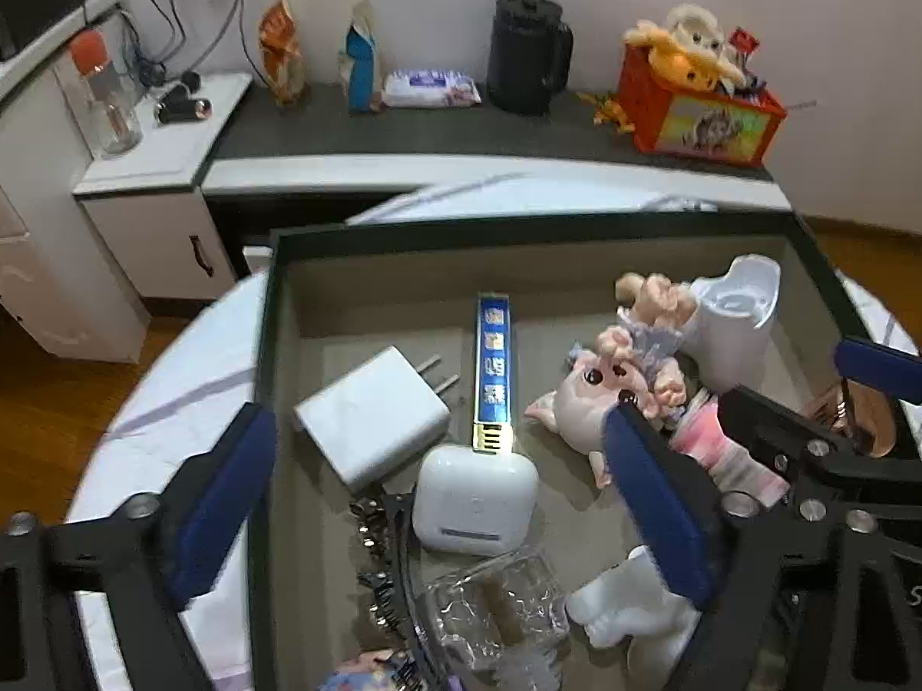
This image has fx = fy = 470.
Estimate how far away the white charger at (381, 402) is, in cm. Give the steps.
Actual size ~ 4.0 cm
Endpoints: (358, 366), (413, 452)
Apparent size = sqrt((413 - 358)**2 + (452 - 366)**2) = 102 px
Distance from the camera = focal length * actual size / apparent size = 470 * 4.0 / 102 = 18.4 cm
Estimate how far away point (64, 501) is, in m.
0.742
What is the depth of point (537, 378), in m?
0.210
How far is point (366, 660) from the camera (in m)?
0.119
